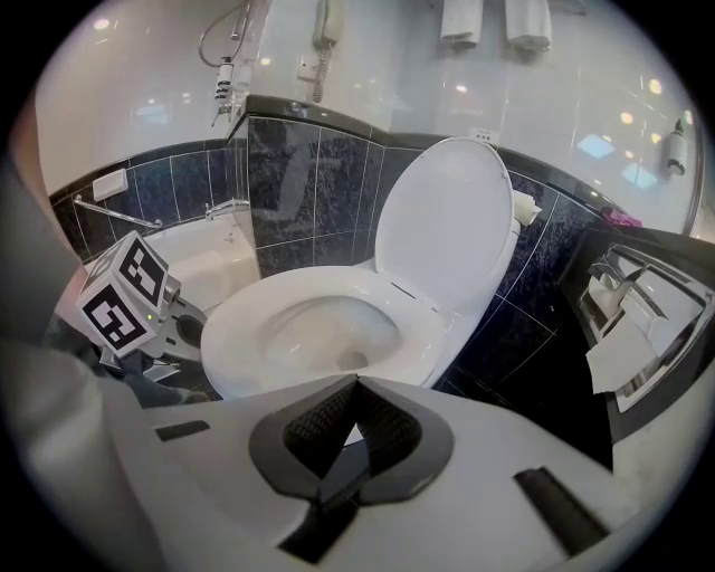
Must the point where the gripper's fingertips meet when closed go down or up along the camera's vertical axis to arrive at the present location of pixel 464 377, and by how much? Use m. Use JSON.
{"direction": "down", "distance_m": 0.355}

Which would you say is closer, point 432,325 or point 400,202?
point 432,325

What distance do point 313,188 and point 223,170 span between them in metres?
0.812

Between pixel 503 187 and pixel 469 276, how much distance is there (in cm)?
22.2

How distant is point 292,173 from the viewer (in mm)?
461

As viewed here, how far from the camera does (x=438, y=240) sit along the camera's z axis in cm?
40.4

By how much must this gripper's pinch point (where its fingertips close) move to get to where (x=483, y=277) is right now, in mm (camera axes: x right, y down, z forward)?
(294, -83, 234)

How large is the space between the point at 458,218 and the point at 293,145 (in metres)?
0.523

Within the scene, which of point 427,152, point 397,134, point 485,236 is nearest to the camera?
point 485,236

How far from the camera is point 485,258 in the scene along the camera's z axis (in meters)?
0.332

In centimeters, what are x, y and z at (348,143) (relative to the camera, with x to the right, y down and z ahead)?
(-4.1, -54.9, 51.3)

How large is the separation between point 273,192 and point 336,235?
336mm

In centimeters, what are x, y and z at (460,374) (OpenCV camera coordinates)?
(48.1, 39.8, 68.1)

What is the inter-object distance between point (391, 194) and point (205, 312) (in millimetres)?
774

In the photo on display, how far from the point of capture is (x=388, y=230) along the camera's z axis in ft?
1.609

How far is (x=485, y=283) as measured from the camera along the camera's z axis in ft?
1.115

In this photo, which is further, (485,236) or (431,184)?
(431,184)

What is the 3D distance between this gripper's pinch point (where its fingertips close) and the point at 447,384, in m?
0.764

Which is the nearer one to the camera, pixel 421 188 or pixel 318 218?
pixel 421 188

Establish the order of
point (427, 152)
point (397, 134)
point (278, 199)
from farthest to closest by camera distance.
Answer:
point (397, 134) → point (278, 199) → point (427, 152)

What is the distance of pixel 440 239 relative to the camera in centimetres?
39.9

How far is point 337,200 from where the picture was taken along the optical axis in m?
0.639

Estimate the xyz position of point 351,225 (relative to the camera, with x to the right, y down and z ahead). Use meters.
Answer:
(-0.036, -0.308, 0.764)

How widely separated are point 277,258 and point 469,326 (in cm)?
68.2

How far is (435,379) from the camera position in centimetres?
29.8

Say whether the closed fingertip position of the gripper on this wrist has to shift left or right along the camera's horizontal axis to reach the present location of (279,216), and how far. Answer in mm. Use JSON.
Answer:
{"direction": "left", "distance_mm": 262}

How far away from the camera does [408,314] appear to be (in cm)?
39.0
